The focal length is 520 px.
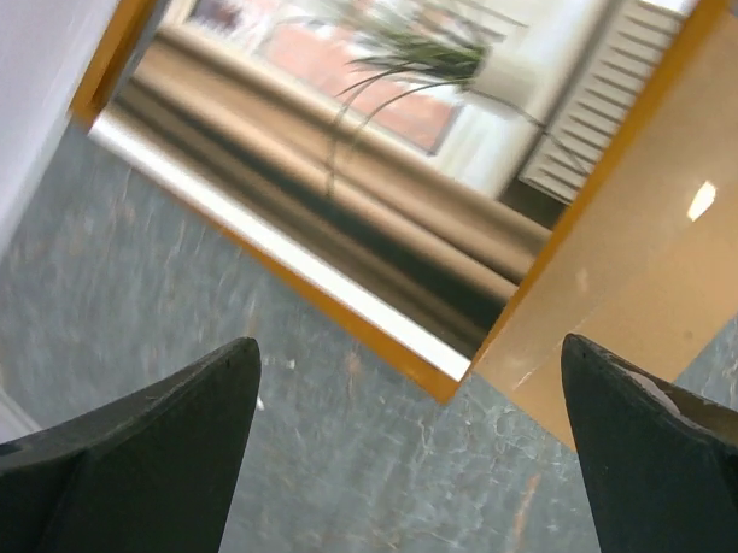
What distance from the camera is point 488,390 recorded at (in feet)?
1.300

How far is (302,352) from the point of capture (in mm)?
450

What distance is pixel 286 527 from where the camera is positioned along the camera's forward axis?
18.05 inches

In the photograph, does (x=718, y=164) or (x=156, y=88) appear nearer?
(x=718, y=164)

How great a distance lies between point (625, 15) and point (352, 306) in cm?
29.2

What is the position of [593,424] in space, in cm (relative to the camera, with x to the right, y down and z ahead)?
(5.2, 3.4, 11.5)

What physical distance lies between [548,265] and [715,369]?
0.136 m

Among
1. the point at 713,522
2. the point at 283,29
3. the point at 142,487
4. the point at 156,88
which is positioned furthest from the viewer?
the point at 156,88

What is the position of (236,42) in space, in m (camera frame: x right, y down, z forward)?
(-0.112, -0.201, 0.459)

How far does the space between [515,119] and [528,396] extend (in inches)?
8.21

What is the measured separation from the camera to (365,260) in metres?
0.420

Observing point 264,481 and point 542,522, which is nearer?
point 542,522

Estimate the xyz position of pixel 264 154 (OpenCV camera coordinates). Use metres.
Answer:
(-0.087, -0.103, 0.452)

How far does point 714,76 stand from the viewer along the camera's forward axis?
0.335m

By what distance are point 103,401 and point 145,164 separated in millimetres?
231

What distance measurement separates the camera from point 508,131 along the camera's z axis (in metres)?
0.383

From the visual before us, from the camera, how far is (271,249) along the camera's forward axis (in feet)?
1.473

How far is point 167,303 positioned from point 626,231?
39.7 cm

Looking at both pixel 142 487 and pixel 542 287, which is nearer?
pixel 142 487

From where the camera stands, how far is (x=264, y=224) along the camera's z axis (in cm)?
45.2

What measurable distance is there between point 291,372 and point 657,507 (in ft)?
1.274

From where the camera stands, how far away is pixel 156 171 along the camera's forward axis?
492mm

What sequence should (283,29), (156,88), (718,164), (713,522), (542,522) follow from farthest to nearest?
(156,88), (283,29), (542,522), (718,164), (713,522)
